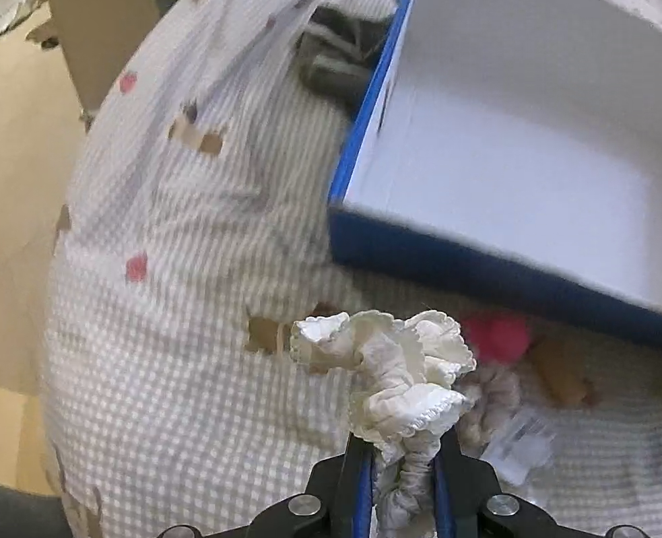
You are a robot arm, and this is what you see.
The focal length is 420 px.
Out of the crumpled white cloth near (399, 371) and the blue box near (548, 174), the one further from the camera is the blue box.
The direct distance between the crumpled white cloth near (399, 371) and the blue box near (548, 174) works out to 11.2 inches.
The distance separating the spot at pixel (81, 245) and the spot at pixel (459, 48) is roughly 13.7 inches.
